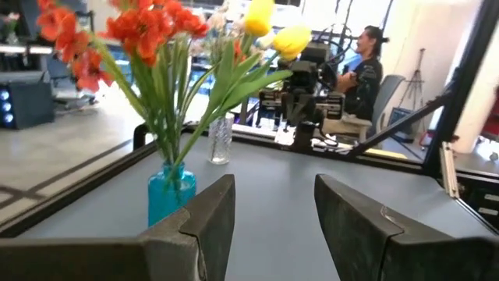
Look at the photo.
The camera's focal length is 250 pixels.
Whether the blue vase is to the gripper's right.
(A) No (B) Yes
A
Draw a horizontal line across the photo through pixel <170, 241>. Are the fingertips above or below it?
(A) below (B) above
B
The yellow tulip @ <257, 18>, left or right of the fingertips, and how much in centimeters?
left: 0.5 cm
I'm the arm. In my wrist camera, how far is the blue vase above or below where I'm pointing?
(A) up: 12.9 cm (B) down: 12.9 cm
B
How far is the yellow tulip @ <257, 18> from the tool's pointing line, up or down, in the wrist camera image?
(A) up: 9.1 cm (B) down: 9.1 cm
A
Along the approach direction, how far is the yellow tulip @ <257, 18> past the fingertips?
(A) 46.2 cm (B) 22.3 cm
B
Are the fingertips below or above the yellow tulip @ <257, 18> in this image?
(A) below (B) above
A
